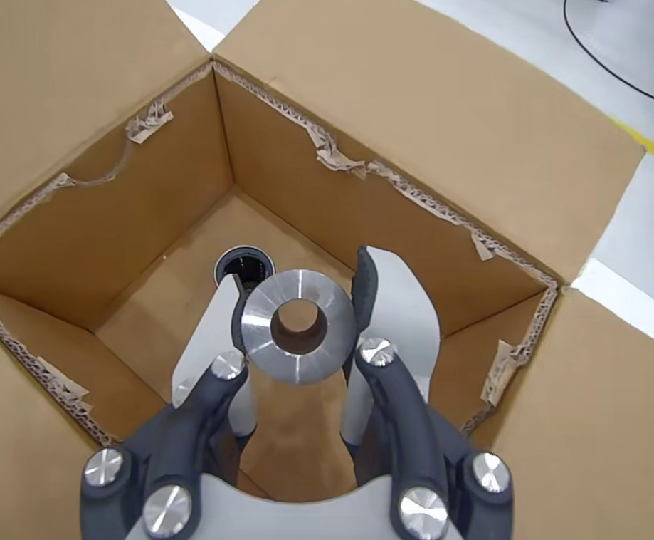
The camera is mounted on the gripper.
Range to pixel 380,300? Looks like 9.5 cm.
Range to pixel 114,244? Looks like 27.7 cm.
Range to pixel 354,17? Looks like 24.9 cm.
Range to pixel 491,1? Looks like 186.7 cm.
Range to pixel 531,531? Looks like 15.2 cm.
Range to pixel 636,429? Looks like 17.5 cm.
